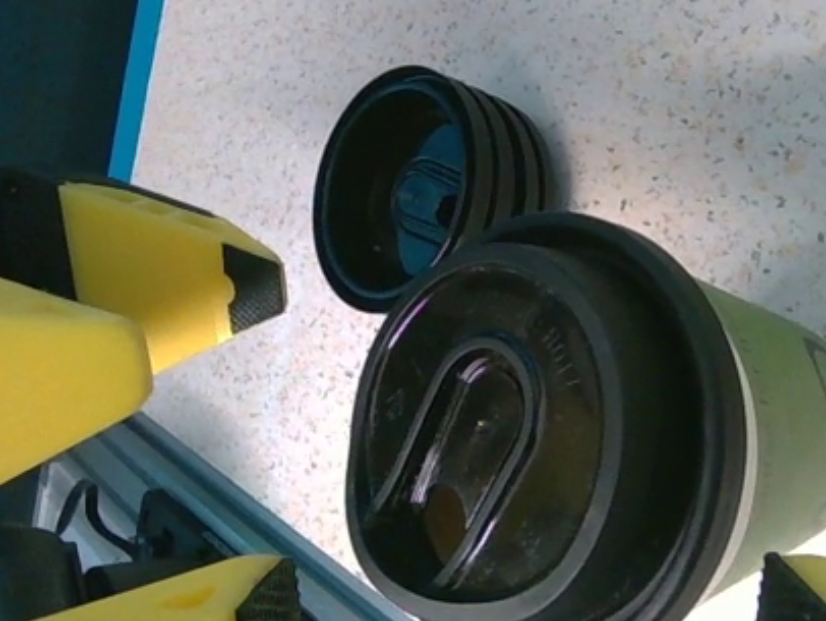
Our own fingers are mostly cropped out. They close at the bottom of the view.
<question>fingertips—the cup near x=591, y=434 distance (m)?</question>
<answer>about 0.044 metres</answer>
